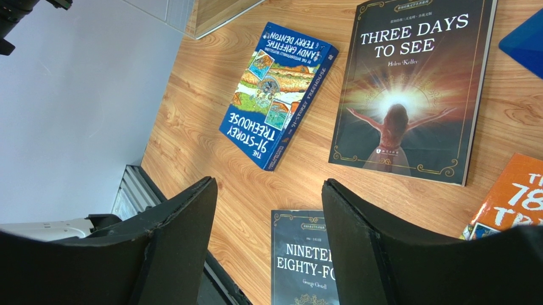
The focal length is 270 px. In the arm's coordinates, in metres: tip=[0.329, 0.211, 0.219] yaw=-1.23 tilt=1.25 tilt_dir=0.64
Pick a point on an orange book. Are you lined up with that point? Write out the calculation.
Orange book: at (511, 208)
Going straight down, the gripper lands at: (391, 201)
Offset right in the picture ≈ 0.099 m
Offset up in the picture ≈ -0.012 m
Picture right, in the arm's axes = (cos(yaw), sin(yaw)) = (cos(-1.23), sin(-1.23)) = (0.334, -0.942)
Picture up, in the arm's axes = (-sin(yaw), cos(yaw)) = (0.942, 0.334)
Move = offset right · picture right + offset up · picture up = 0.099 · (0.334, -0.942) + (-0.012) · (0.942, 0.334) = (0.022, -0.097) m
Goal = tip + move = (0.329, 0.211) + (0.022, -0.097) = (0.351, 0.114) m
Distance to move = √(0.022² + (-0.097)²) = 0.099 m
Lined up (within 0.02 m)? 0.099 ≥ 0.02, so no
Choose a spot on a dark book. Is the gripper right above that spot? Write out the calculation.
Dark book: at (404, 131)
Going straight down, the gripper lands at: (391, 201)
Offset right in the picture ≈ 0.026 m
Offset up in the picture ≈ 0.070 m
Picture right, in the arm's axes = (cos(yaw), sin(yaw)) = (cos(-1.23), sin(-1.23)) = (0.334, -0.942)
Picture up, in the arm's axes = (-sin(yaw), cos(yaw)) = (0.942, 0.334)
Move = offset right · picture right + offset up · picture up = 0.026 · (0.334, -0.942) + 0.070 · (0.942, 0.334) = (0.075, -0.001) m
Goal = tip + move = (0.329, 0.211) + (0.075, -0.001) = (0.404, 0.210) m
Distance to move = √(0.075² + (-0.001)²) = 0.075 m
Lined up (within 0.02 m)? 0.075 ≥ 0.02, so no
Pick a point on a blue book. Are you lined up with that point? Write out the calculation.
Blue book: at (293, 57)
Going straight down, the gripper lands at: (391, 201)
Offset right in the picture ≈ -0.102 m
Offset up in the picture ≈ 0.208 m
Picture right, in the arm's axes = (cos(yaw), sin(yaw)) = (cos(-1.23), sin(-1.23)) = (0.334, -0.942)
Picture up, in the arm's axes = (-sin(yaw), cos(yaw)) = (0.942, 0.334)
Move = offset right · picture right + offset up · picture up = -0.102 · (0.334, -0.942) + 0.208 · (0.942, 0.334) = (0.162, 0.166) m
Goal = tip + move = (0.329, 0.211) + (0.162, 0.166) = (0.491, 0.377) m
Distance to move = √(0.162² + 0.166²) = 0.232 m
Lined up (within 0.02 m)? 0.232 ≥ 0.02, so no
